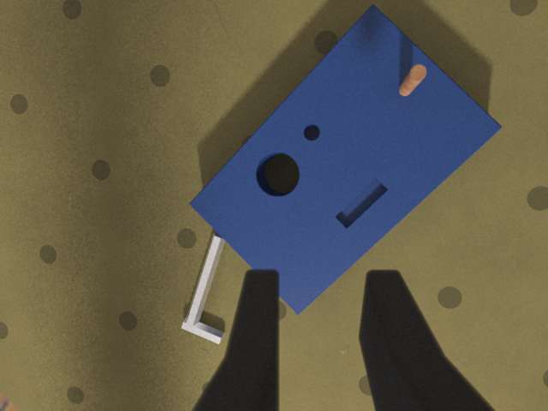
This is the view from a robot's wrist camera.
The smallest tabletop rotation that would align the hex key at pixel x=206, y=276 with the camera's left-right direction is 71 deg.
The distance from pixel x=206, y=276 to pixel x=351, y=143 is 4 inches.
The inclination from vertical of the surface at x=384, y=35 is 90 deg.
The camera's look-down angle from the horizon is 77 deg.
